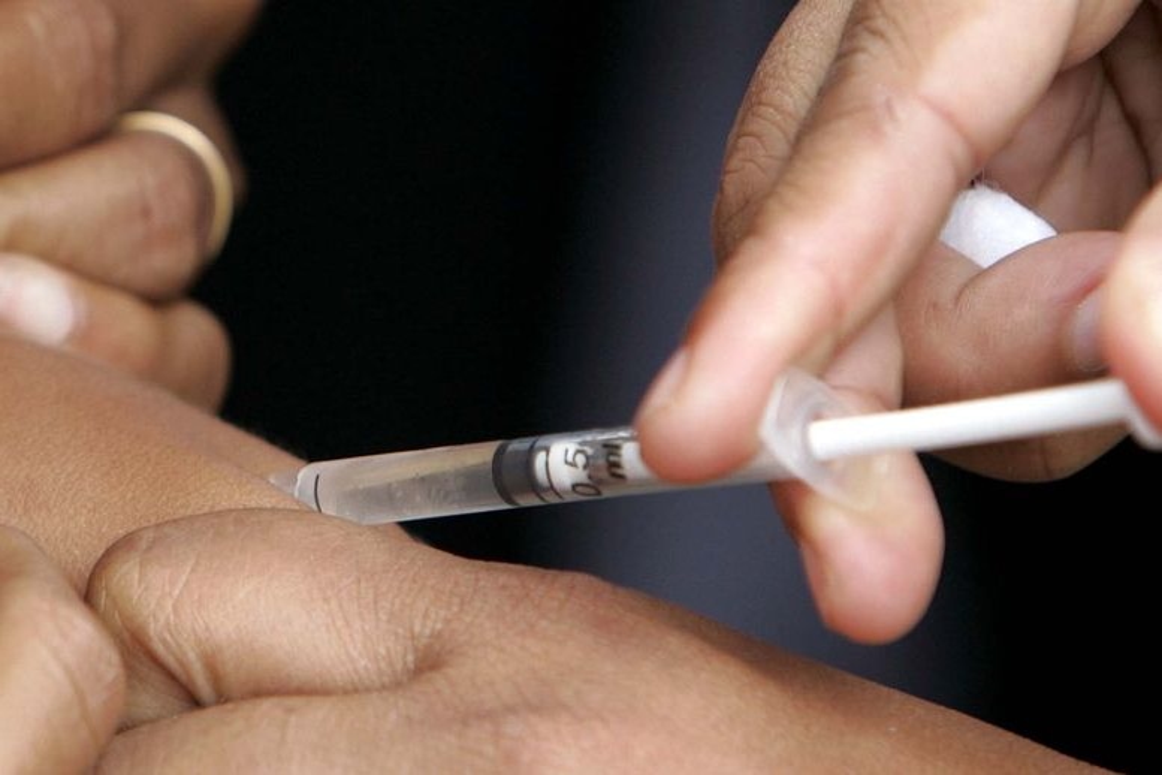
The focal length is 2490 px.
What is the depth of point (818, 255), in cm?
24.6
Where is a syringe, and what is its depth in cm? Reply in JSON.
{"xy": [619, 460], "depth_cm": 25.8}
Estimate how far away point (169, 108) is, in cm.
39.0
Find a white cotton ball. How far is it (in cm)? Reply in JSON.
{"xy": [992, 225], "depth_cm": 29.6}
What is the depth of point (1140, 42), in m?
0.31
